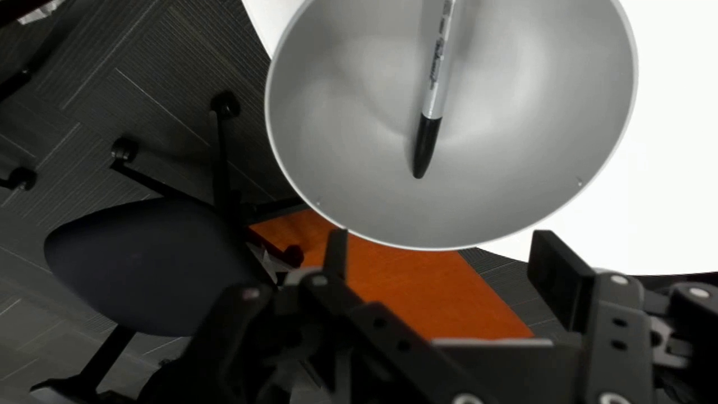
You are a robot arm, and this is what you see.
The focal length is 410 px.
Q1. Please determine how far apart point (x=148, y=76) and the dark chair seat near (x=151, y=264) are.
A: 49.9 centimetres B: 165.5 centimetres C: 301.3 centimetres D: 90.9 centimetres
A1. A

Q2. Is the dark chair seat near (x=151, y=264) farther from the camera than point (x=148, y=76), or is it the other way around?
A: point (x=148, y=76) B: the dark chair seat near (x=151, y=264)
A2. A

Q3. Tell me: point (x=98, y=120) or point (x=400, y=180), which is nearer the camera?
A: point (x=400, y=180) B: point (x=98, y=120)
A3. A

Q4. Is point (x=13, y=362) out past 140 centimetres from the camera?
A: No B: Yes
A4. B

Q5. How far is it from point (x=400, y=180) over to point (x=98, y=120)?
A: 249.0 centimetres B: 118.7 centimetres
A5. B

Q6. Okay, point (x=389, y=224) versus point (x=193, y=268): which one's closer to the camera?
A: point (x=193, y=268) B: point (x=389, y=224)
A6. B

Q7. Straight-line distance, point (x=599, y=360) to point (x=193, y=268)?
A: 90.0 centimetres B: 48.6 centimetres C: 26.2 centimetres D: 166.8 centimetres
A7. A

